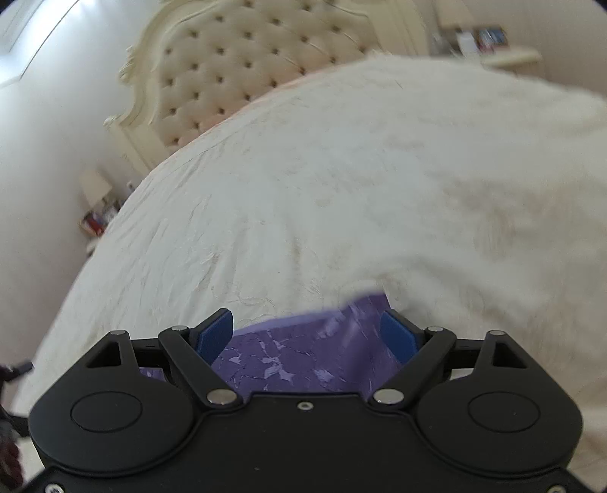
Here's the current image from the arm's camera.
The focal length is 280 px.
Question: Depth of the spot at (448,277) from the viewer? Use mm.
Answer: About 245mm from the camera.

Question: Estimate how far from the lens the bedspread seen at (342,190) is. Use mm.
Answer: It's 438mm away.

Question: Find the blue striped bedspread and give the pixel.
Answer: I can't tell, because I don't see any blue striped bedspread.

